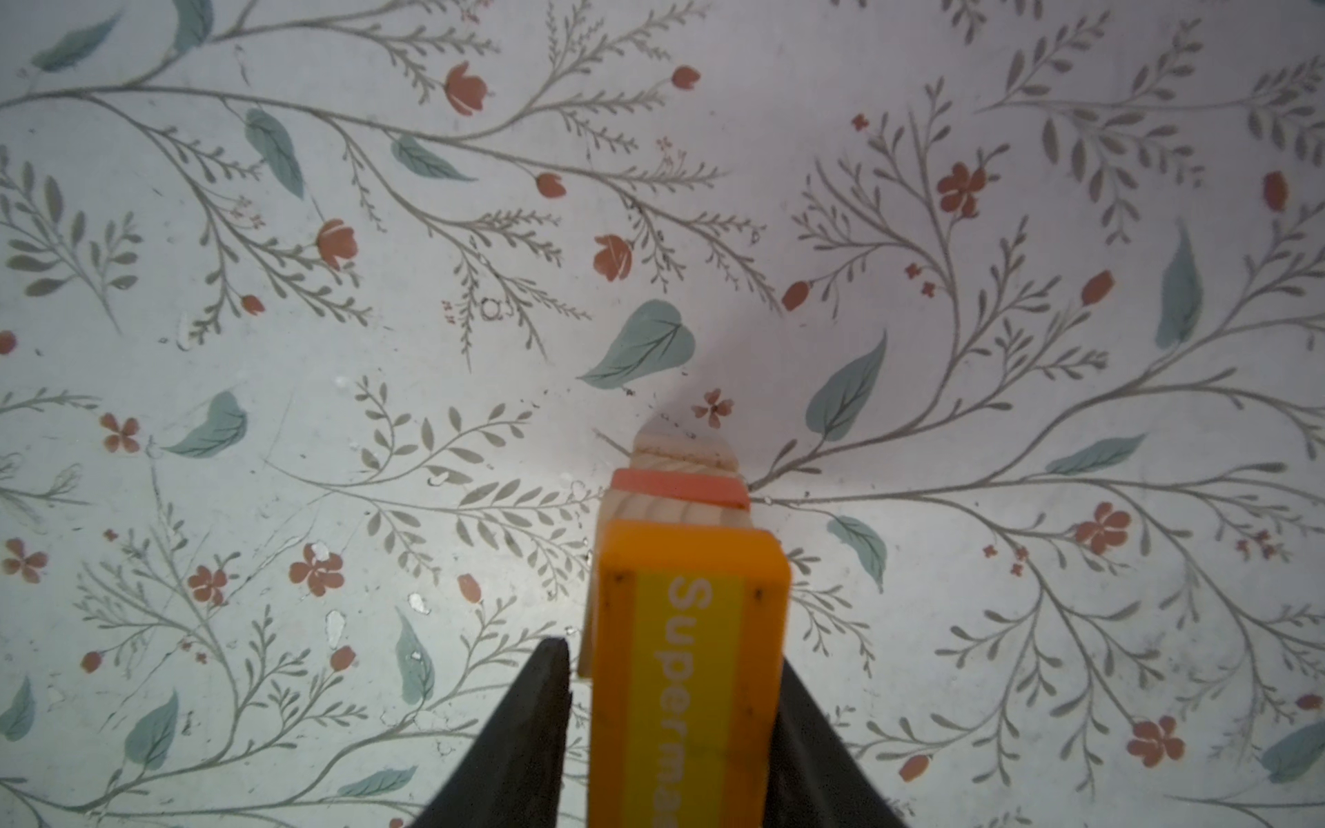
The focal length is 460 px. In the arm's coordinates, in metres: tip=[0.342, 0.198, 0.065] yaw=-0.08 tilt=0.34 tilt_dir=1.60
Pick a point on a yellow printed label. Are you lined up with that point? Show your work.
Yellow printed label: at (687, 610)
Where the gripper would land: (653, 667)
Offset right in the picture ≈ 0.006 m
Offset up in the picture ≈ 0.027 m
Picture right, in the arm's axes = (cos(yaw), sin(yaw)) = (cos(-0.08), sin(-0.08)) = (0.997, -0.080)
Picture up, in the arm's axes = (-sin(yaw), cos(yaw)) = (0.080, 0.997)
Move = offset right * picture right + offset up * picture up = 0.006 * (0.997, -0.080) + 0.027 * (0.080, 0.997) = (0.008, 0.026) m
Goal = tip + move = (0.342, 0.198) + (0.008, 0.026) = (0.350, 0.224) m
Distance to move = sqrt(0.008^2 + 0.026^2) = 0.027 m
Lined up (within 0.02 m)? 0.027 >= 0.02, so no
